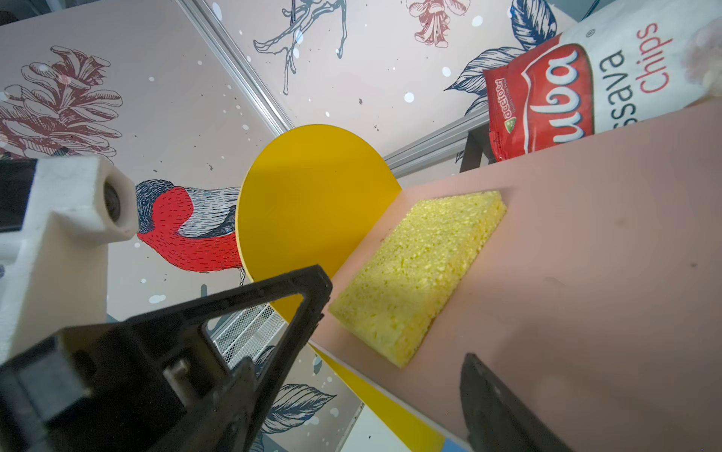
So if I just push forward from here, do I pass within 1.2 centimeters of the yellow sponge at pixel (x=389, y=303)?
nope
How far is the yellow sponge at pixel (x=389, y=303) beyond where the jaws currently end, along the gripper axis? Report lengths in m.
0.052
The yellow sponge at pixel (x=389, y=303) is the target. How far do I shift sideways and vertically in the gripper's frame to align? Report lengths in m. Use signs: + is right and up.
0.019, -0.020
